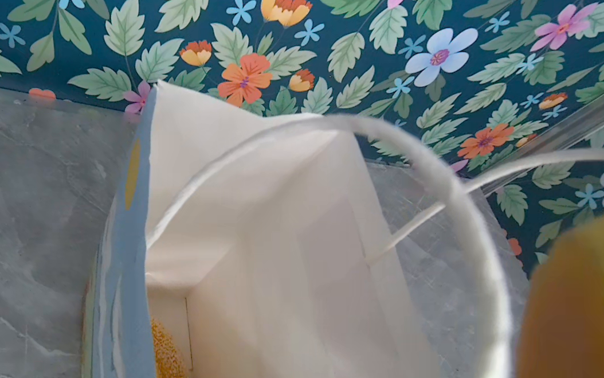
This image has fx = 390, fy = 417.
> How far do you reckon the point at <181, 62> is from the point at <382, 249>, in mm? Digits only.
377
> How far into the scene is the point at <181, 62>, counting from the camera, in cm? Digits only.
47.5
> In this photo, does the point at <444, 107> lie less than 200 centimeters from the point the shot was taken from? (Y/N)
Y.
